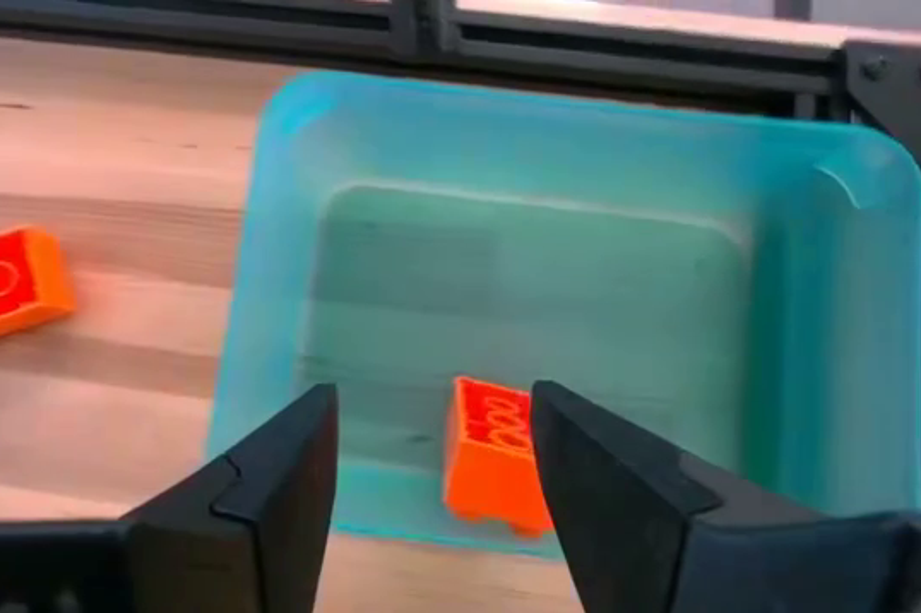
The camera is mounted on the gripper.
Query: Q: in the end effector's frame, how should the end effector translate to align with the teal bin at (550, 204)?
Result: right by 5.5 cm, up by 1.6 cm
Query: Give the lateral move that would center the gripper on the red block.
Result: right by 2.2 cm
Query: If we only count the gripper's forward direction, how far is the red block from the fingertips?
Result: ~4.6 cm
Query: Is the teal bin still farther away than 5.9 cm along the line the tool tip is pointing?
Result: yes
